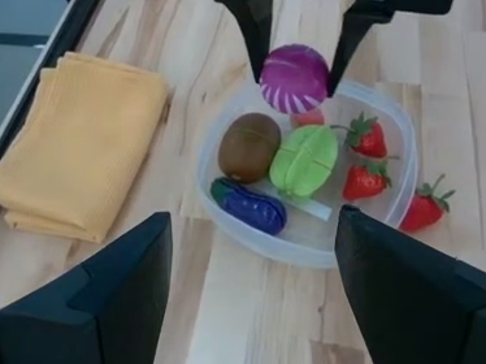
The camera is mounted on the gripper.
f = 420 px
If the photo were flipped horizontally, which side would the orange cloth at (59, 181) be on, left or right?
right
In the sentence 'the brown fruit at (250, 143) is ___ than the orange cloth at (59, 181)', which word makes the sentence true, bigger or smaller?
smaller
